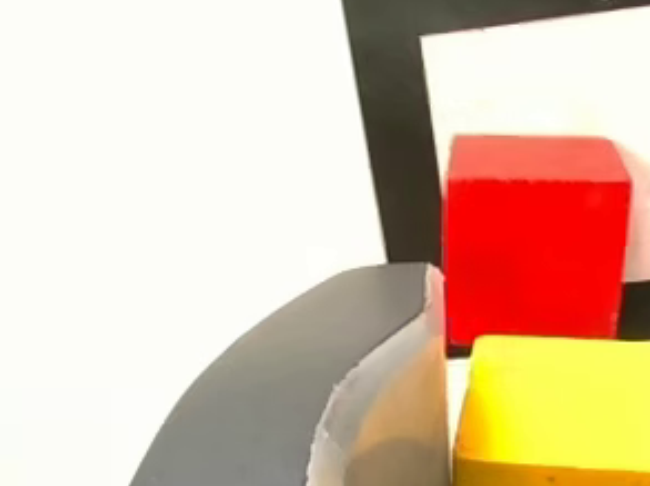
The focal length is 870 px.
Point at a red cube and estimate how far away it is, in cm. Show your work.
Pixel: (533, 207)
Endpoints: (444, 240), (624, 240)
Apparent size = 624 - 444 = 180 px
Physical size: about 3.9 cm
Depth = focal length * physical size / apparent size = 870 * 3.9 / 180 = 18.9 cm
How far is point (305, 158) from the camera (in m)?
0.23
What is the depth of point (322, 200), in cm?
23.0
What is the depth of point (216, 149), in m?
0.23
